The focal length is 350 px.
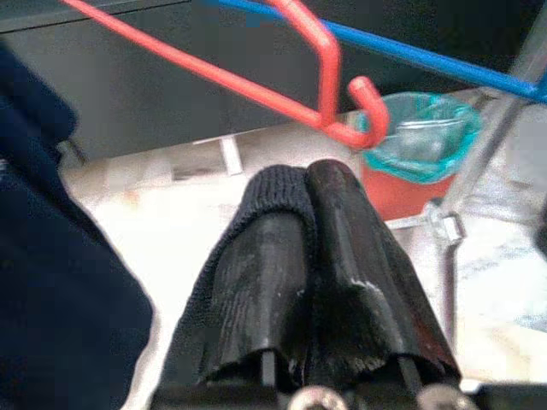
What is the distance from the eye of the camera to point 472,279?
2.680ft

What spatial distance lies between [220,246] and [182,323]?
19 millimetres

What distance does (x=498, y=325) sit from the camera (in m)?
0.742

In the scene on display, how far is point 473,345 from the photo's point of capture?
2.362 feet

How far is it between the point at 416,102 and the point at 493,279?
458 mm

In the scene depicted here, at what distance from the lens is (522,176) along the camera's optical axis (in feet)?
3.312

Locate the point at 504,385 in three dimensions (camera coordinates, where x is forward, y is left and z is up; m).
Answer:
(0.062, -0.041, -0.033)

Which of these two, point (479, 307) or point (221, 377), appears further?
point (479, 307)

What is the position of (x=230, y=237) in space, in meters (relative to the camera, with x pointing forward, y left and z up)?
(0.066, 0.008, -0.007)

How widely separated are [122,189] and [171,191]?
0.546 feet

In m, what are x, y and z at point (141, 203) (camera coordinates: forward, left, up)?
(1.126, 0.434, -0.009)

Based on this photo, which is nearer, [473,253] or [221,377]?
[221,377]

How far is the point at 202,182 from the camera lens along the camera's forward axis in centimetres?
114.5

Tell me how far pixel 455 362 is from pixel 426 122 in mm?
859

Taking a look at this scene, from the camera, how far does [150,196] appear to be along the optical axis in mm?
1141

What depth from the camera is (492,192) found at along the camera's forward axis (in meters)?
0.985

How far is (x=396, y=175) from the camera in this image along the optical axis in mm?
760

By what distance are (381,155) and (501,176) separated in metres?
0.505

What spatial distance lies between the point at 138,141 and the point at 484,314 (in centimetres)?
88.9

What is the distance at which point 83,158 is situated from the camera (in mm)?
840
